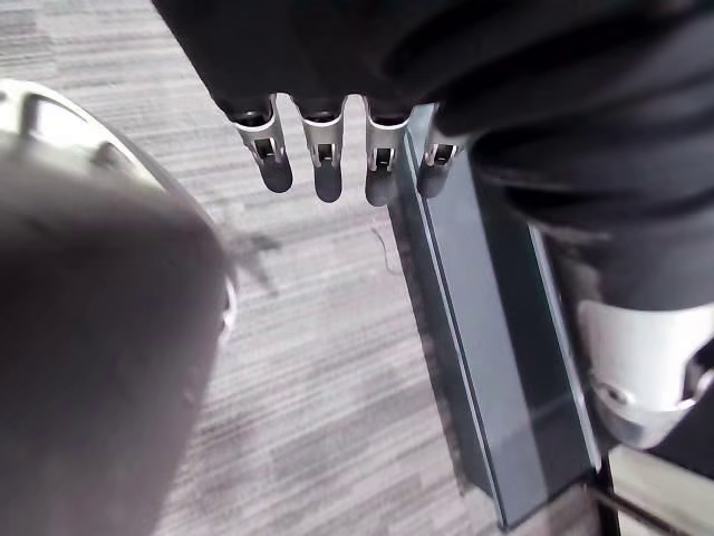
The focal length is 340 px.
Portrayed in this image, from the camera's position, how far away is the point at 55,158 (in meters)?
0.164

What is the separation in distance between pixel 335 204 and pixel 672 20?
0.559 metres

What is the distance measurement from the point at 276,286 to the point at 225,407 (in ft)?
0.662

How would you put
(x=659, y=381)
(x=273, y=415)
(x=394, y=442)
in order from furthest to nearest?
(x=394, y=442), (x=273, y=415), (x=659, y=381)

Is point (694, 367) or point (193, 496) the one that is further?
point (193, 496)

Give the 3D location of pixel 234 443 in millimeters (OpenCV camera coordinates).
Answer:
(-208, 260, 534)

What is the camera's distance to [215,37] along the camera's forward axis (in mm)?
67

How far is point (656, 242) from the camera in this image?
6.3 cm

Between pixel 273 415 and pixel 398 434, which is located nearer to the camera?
pixel 273 415

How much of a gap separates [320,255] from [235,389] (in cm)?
25.2

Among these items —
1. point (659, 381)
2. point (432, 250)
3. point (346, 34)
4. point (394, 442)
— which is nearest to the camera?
point (346, 34)

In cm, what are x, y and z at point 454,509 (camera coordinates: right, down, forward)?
(17.1, 45.2, 66.5)

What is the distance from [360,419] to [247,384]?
0.674 feet

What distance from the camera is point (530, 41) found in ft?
0.170

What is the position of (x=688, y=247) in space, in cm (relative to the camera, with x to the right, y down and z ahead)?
(5.9, -0.6, 6.2)

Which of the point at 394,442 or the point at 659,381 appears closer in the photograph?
the point at 659,381

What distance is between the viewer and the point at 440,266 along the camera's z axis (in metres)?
0.507

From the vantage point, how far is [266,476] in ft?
1.796

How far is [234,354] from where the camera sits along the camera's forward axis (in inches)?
20.90

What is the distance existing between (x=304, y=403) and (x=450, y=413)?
29.0 cm

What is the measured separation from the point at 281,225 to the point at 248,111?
0.466 m

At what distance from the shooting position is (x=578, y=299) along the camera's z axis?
8.4 centimetres

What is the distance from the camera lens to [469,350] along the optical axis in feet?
1.751
